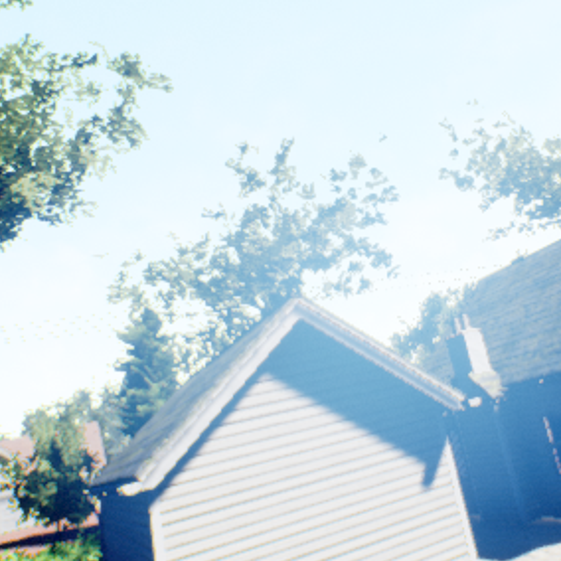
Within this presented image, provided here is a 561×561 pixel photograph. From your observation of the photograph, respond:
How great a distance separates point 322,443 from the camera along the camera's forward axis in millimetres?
11160

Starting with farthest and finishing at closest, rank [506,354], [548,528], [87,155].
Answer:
[87,155] > [506,354] > [548,528]

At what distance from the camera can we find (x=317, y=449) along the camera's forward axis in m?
11.1

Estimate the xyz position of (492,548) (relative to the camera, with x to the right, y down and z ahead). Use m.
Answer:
(5.02, 6.20, 14.77)

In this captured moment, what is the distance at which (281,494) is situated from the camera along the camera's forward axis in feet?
35.3

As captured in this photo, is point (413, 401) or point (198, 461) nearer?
point (198, 461)

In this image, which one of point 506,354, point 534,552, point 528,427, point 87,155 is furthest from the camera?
point 87,155

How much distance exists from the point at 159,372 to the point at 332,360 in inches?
1455

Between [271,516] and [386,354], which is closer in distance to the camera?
[271,516]

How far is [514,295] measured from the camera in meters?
21.1

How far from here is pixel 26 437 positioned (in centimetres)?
6750

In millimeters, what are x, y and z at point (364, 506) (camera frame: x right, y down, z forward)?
(1516, 3796, 11067)

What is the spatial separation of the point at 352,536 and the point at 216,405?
3.21 m

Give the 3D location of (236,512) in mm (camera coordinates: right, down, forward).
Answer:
(-563, 3542, 10490)

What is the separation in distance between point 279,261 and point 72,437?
11.7m

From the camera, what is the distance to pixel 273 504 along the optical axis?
35.0 ft

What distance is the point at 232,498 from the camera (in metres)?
10.5

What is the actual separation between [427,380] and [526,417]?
6814 millimetres

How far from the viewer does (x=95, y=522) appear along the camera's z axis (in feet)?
168

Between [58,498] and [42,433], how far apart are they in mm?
2851

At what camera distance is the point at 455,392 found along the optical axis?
37.6 ft

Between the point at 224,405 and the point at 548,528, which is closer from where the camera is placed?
the point at 224,405

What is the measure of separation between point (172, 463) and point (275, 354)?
2.43m
